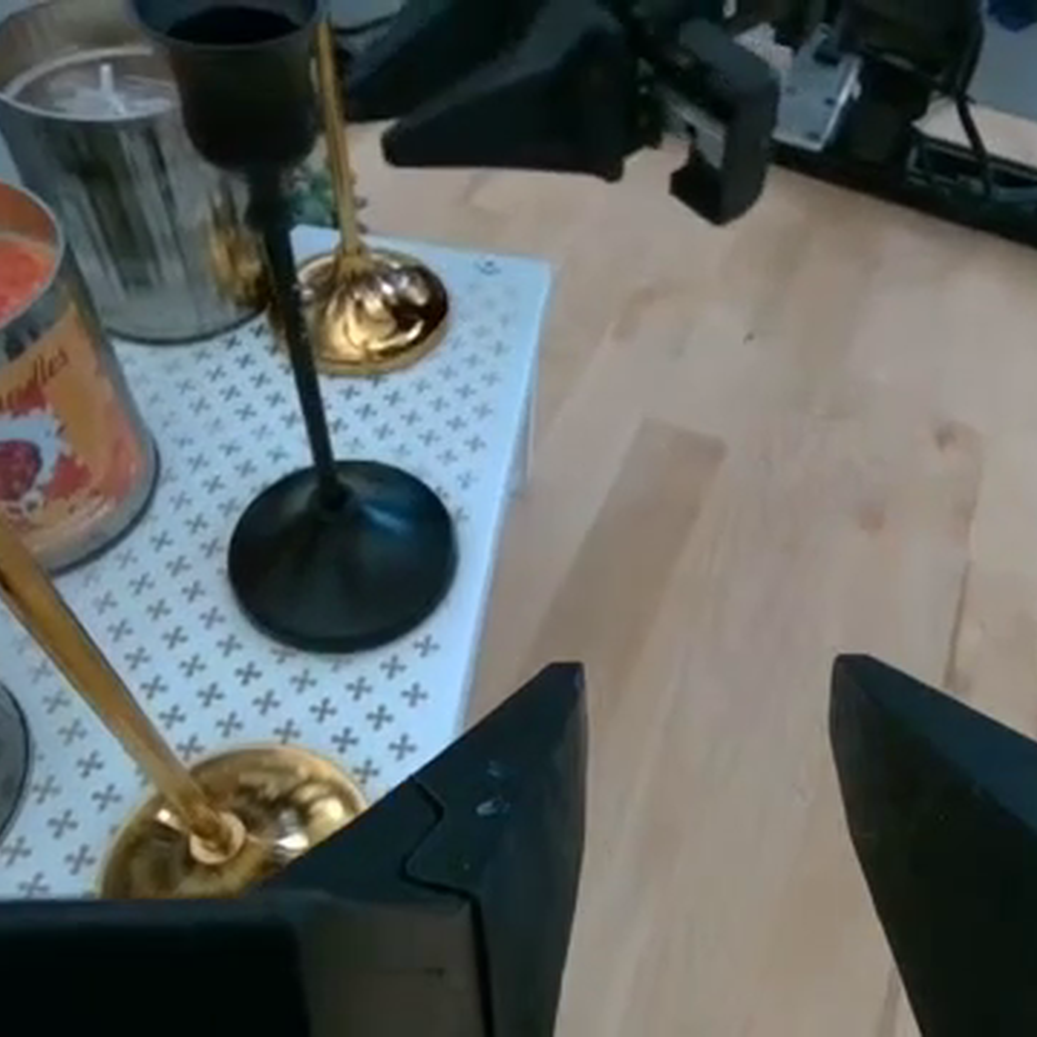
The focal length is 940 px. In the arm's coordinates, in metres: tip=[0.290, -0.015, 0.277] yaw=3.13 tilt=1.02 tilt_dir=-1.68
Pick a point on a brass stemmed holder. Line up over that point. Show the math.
Brass stemmed holder: at (252, 810)
Going straight down, the gripper lands: below the image
Error right in the image ≈ -0.078 m
Error up in the image ≈ 0.034 m
Image right, in the arm's axes = (cos(yaw), sin(yaw)) = (cos(3.13), sin(3.13)) = (-1.000, 0.012)
Image up, in the arm's axes = (-sin(yaw), cos(yaw)) = (-0.012, -1.000)
Move = error right · image right + error up · image up = -0.078 · (-1.000, 0.012) + 0.034 · (-0.012, -1.000) = (0.078, -0.035) m
New position = tip + move = (0.290, -0.015) + (0.078, -0.035) = (0.368, -0.050) m
Length of the move = √(0.078² + (-0.035)²) = 0.085 m
Lined up to begin with (within 0.02 m)? 0.085 ≥ 0.02, so no
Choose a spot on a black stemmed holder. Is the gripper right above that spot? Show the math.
Black stemmed holder: at (341, 542)
Going straight down, the gripper lands: below the image
Error right in the image ≈ -0.069 m
Error up in the image ≈ 0.108 m
Image right, in the arm's axes = (cos(yaw), sin(yaw)) = (cos(3.13), sin(3.13)) = (-1.000, 0.012)
Image up, in the arm's axes = (-sin(yaw), cos(yaw)) = (-0.012, -1.000)
Move = error right · image right + error up · image up = -0.069 · (-1.000, 0.012) + 0.108 · (-0.012, -1.000) = (0.068, -0.109) m
New position = tip + move = (0.290, -0.015) + (0.068, -0.109) = (0.358, -0.124) m
Length of the move = √(0.068² + (-0.109)²) = 0.128 m
Lined up (within 0.02 m)? 0.128 ≥ 0.02, so no
